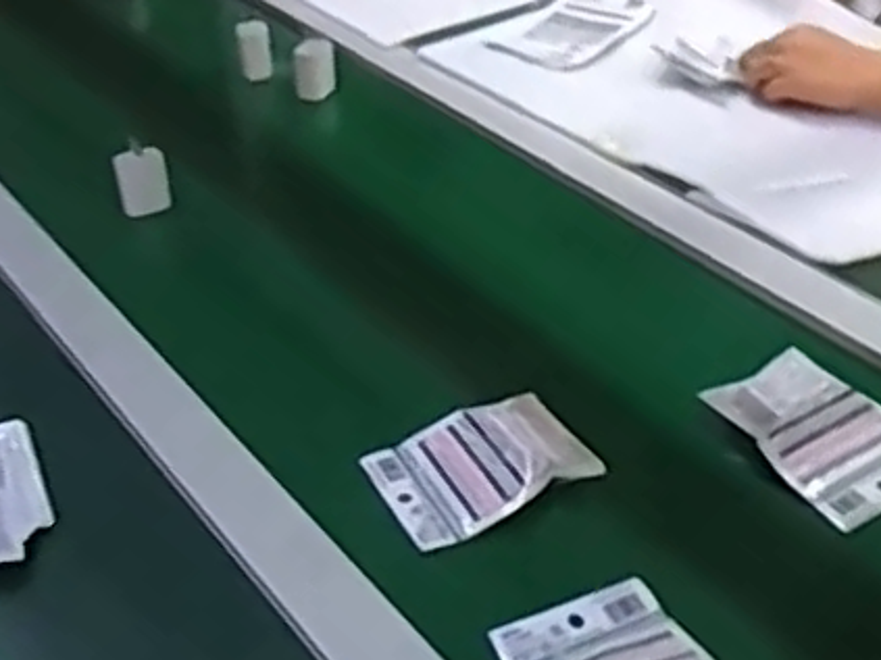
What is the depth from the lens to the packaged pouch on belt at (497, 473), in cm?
76.7
